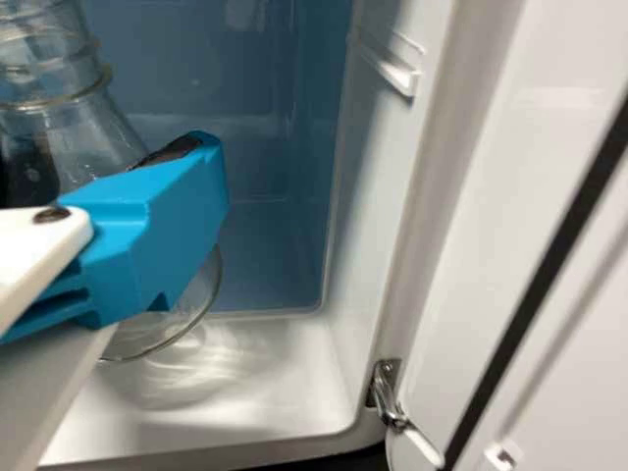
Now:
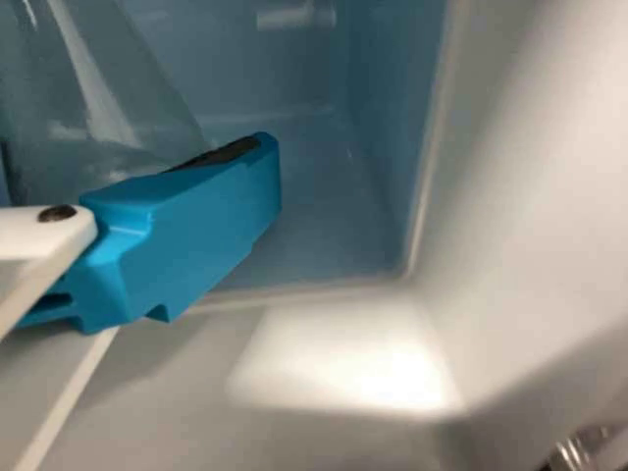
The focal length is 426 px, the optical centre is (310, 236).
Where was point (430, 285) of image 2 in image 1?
[331, 311]
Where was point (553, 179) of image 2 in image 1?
[367, 248]
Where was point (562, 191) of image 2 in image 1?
[369, 254]
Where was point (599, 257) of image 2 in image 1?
[377, 281]
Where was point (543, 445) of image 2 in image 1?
[370, 385]
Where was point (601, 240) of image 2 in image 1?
[377, 274]
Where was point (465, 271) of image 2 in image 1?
[345, 298]
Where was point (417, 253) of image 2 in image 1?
[326, 292]
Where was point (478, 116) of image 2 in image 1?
[347, 216]
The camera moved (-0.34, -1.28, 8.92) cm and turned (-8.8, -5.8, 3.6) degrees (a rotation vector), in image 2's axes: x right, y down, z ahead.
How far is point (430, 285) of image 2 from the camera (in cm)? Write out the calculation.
Same point in image 1: (331, 311)
Lens distortion: small
Corrected for the turn = (331, 311) rotated by (8.8, 5.8, -3.6) degrees = (377, 242)
Parallax in x = 377 - 430 = -53 px
Pixels from centre = 377 - 310 = 67 px
Depth = (focal length * move right - pixels from centre * move ahead) / parallax = (426 * (-0.34) - 67 * 8.92) / (-53) = (-144.84 - 597.64) / (-53) = -742.48 / (-53) = 14.0 cm
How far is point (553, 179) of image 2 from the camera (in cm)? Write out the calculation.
Same point in image 1: (367, 248)
Lens distortion: small
Corrected for the turn = (367, 248) rotated by (8.8, 5.8, -3.6) degrees = (411, 177)
Parallax in x = 411 - 553 = -142 px
Pixels from centre = 411 - 310 = 101 px
Depth = (focal length * move right - pixels from centre * move ahead) / parallax = (426 * (-0.34) - 101 * 8.92) / (-142) = (-144.84 - 900.92) / (-142) = -1045.76 / (-142) = 7.4 cm
